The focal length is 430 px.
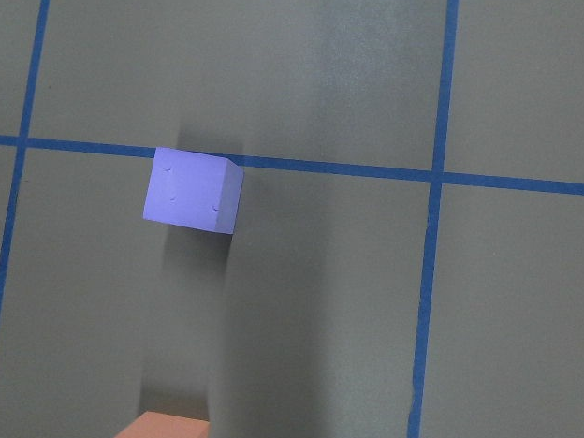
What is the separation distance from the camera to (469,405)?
0.368 metres

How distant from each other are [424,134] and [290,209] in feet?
0.453

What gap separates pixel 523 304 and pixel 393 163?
164mm

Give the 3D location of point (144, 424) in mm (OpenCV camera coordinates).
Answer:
(-127, 177, 370)

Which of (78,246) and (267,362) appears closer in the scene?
(267,362)

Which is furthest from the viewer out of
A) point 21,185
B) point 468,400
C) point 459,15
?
point 21,185

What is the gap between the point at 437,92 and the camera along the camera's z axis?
390 mm

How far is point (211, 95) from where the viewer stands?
41.2cm

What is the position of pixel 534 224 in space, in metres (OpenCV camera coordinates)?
(0.210, 0.004, 0.373)

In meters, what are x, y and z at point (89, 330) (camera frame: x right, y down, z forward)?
(-0.191, 0.106, 0.407)

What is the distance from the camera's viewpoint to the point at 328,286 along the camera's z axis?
0.388m

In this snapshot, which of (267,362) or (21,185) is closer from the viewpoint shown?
(267,362)

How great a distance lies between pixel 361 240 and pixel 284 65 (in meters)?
0.180

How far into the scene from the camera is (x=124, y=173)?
41.5 cm

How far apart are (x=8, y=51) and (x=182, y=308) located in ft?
1.044

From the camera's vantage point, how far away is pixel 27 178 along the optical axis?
42.5 centimetres

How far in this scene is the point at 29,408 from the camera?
0.408m

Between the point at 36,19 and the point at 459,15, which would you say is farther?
the point at 36,19

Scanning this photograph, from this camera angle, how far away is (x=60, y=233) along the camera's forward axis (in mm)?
417

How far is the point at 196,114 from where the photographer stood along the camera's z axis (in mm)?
412

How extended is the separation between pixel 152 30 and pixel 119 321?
28.4cm

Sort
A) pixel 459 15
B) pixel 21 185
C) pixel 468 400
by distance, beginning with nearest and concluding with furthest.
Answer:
pixel 468 400
pixel 459 15
pixel 21 185

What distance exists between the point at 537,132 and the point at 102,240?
41.0 cm
